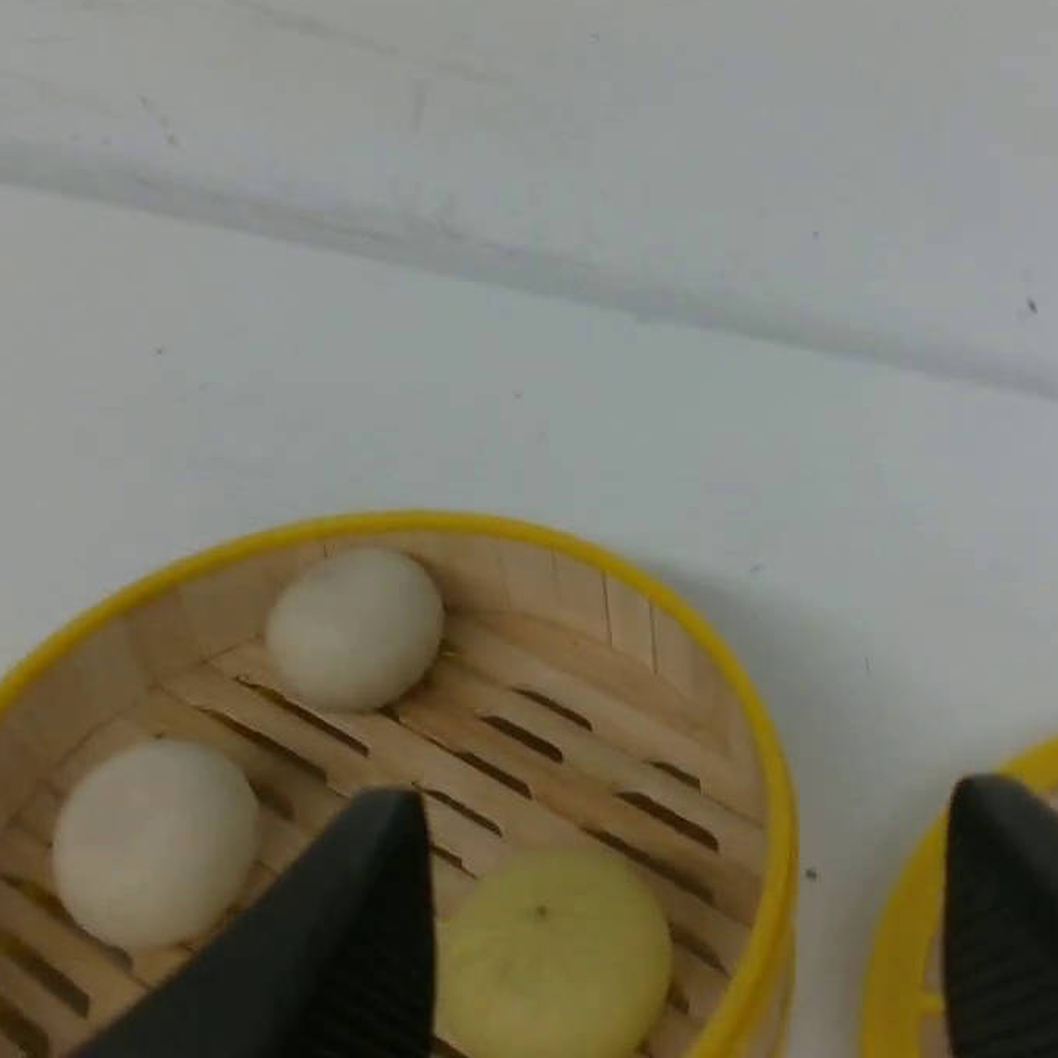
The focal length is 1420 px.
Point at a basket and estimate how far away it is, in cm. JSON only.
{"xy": [581, 731], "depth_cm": 42.1}
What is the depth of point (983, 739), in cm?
45.1
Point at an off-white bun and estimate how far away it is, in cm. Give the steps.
Pixel: (359, 614)
Endpoints: (275, 671), (436, 591)
Size in the image = sqrt((436 - 275)**2 + (671 - 591)**2) = 180 px
True size ~ 5.2 cm
Distance from the camera = focal length * true size / size in the image = 1420 * 5.2 / 180 = 41.0 cm
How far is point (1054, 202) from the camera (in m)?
0.529
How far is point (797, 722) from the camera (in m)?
0.462
